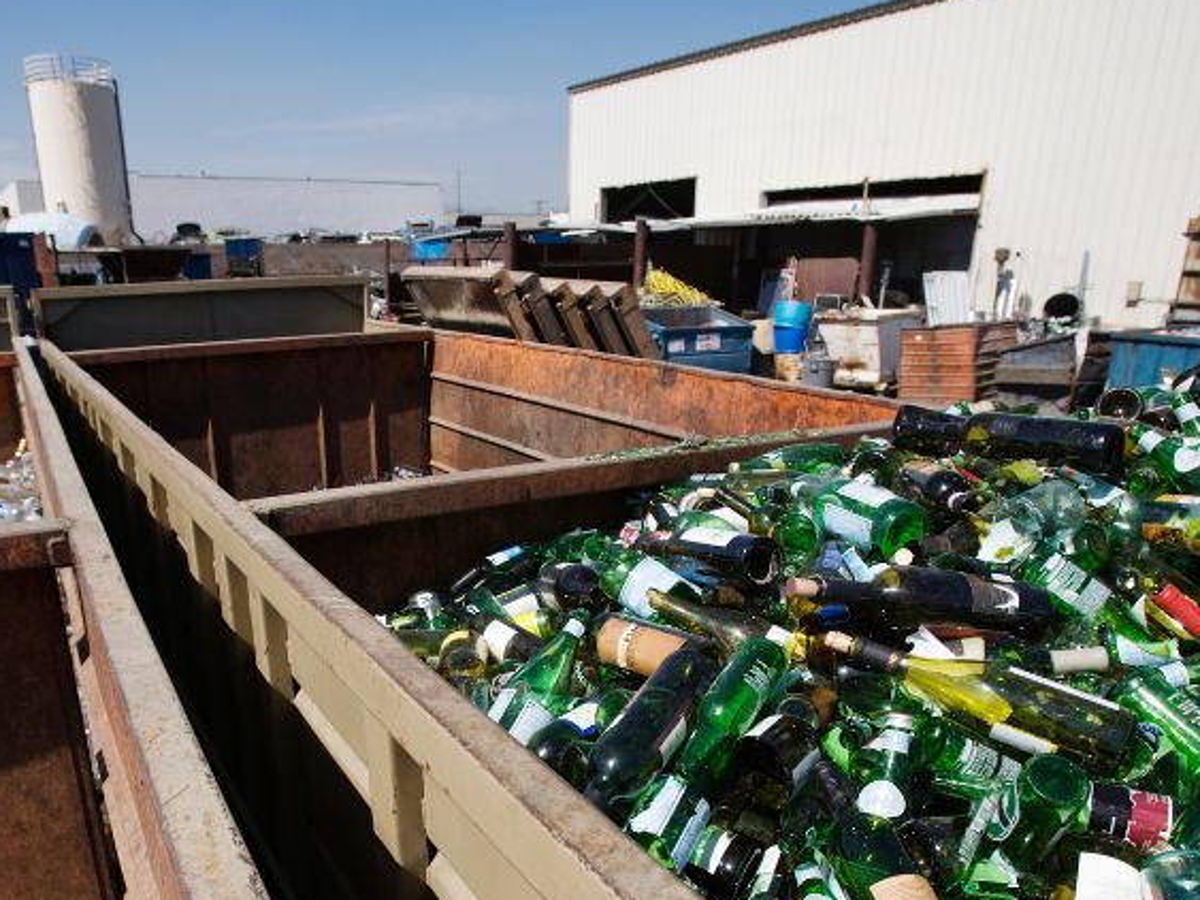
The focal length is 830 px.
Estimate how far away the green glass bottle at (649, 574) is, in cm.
258.6
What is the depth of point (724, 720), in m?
2.104
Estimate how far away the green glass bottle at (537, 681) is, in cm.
241.6
